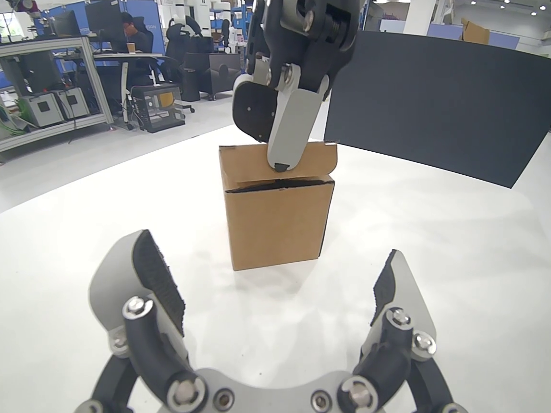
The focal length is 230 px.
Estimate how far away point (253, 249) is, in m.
0.20
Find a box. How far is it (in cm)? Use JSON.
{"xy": [276, 213], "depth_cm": 18.4}
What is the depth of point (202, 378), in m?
0.06
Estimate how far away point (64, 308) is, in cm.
17.5
